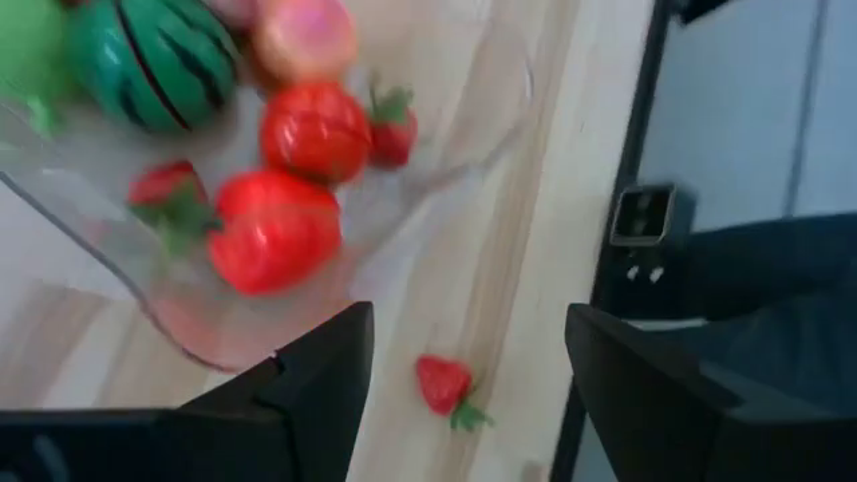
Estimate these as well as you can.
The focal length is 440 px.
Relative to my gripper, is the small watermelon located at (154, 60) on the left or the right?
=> left
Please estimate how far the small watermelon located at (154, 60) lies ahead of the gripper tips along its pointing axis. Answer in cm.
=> 8.9 centimetres
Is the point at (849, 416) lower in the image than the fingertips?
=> yes
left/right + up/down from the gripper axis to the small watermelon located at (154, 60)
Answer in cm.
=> left by 12.1 centimetres and up by 6.7 centimetres
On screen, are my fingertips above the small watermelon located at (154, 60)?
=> no
